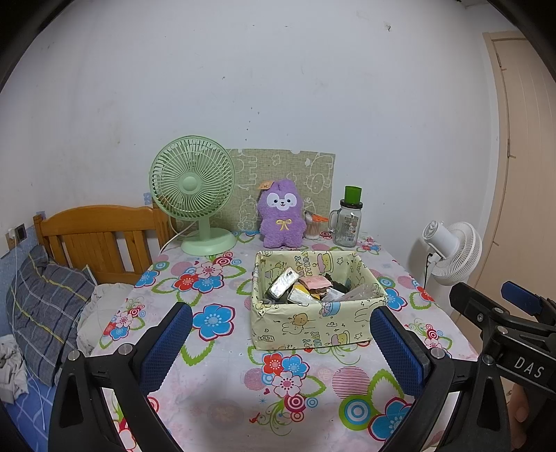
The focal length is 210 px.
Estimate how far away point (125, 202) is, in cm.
65.1
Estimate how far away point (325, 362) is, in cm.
28.3
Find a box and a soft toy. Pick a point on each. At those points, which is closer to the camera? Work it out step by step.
Box: pixel (278, 327), depth ≈ 27.0 cm
Soft toy: pixel (280, 203), depth ≈ 63.1 cm
Depths: 27.0 < 63.1
Closer to the camera: box
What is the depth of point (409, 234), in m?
0.830
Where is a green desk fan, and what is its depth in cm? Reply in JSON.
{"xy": [191, 179], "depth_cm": 44.2}
